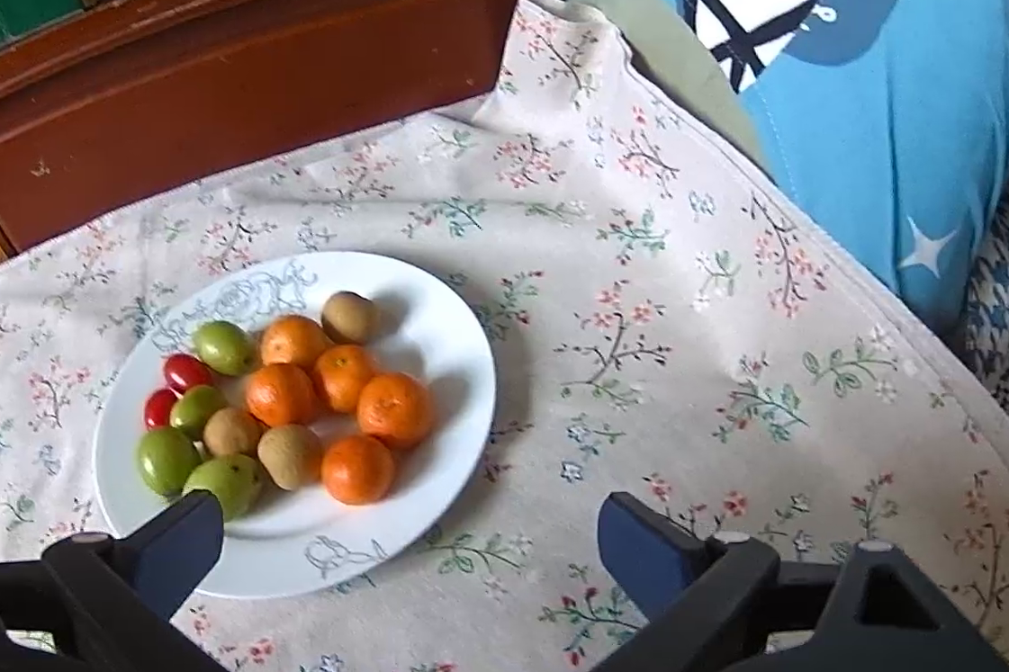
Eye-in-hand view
Operator: Give the horizontal direction the white plate seen at x=306, y=540 has to move in to be centred in the image.
Robot: right
Operator: Does the small orange seen at x=355, y=470 measure narrower than 0.051 m? Reply YES or NO.
Robot: YES
Operator: Is the small orange seen at x=355, y=470 to the left or right of the green fruit seen at x=166, y=454 in the image?
Robot: right
